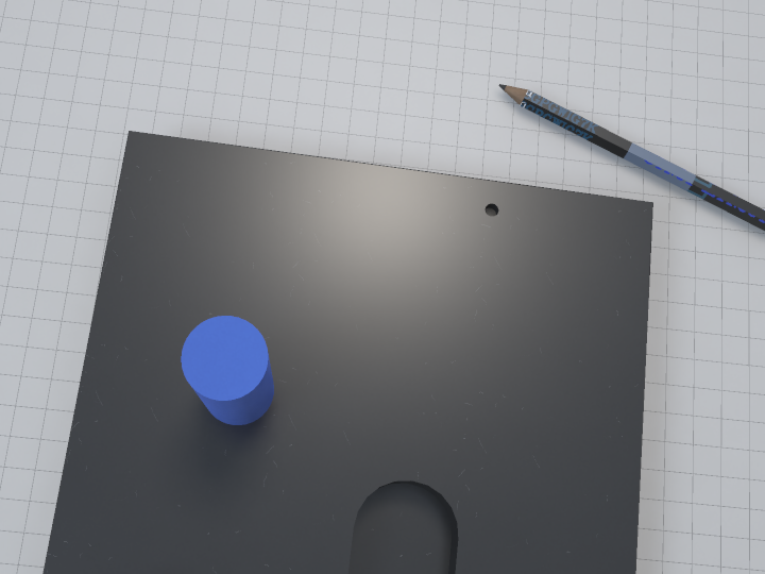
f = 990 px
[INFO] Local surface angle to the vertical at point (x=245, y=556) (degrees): 90
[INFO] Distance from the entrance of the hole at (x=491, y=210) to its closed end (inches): 0.2
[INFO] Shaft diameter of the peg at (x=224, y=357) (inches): 0.9
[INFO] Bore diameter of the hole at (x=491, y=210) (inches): 0.2
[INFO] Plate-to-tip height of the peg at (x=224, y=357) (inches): 2.3
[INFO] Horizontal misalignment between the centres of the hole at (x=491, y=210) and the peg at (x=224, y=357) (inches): 4.1
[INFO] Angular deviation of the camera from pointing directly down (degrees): 15
